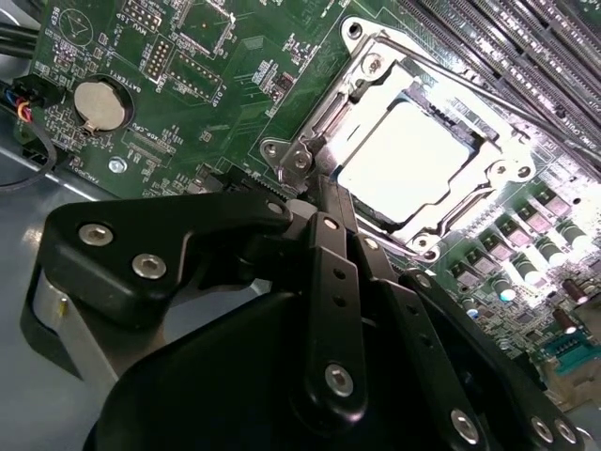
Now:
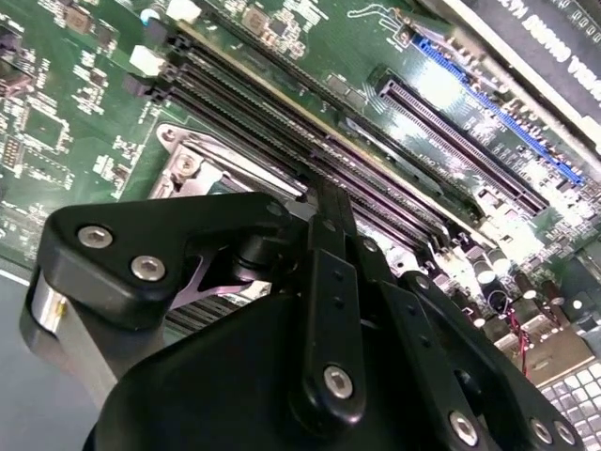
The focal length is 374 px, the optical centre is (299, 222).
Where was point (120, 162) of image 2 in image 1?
[286, 68]
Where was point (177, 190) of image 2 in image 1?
[353, 102]
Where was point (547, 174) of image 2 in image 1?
out of view
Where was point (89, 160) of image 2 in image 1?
[250, 66]
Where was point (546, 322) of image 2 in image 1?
out of view
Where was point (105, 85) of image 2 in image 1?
out of view
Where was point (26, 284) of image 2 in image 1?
hidden
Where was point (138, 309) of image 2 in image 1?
on the gripper
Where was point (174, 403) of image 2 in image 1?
on the gripper
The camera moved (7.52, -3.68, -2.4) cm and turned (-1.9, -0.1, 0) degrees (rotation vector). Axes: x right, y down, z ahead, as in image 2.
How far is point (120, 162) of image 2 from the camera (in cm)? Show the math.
In image 1: (286, 68)
Lens distortion: small
Without the rotation = (286, 68) rotated by (1.9, 0.1, 0) degrees = (286, 53)
Disparity in x = 286 − 120 = 166 px
Pixels from centre = 286 − 299 = -13 px
Depth = (focal length × move right − pixels from centre × move ahead) ÷ disparity = (374 × 7.52 − (-13) × (-2.4)) ÷ 166 = (2812.48 − 31.2) ÷ 166 = 2781.28 ÷ 166 = 16.8 cm
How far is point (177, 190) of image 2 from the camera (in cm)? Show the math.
In image 1: (353, 102)
Lens distortion: small
Without the rotation = (353, 102) rotated by (1.9, 0.1, 0) degrees = (354, 88)
Disparity in x = 354 − 177 = 177 px
Pixels from centre = 354 − 299 = 55 px
Depth = (focal length × move right − pixels from centre × move ahead) ÷ disparity = (374 × 7.52 − 55 × (-2.4)) ÷ 177 = (2812.48 − (-132)) ÷ 177 = 2944.48 ÷ 177 = 16.6 cm
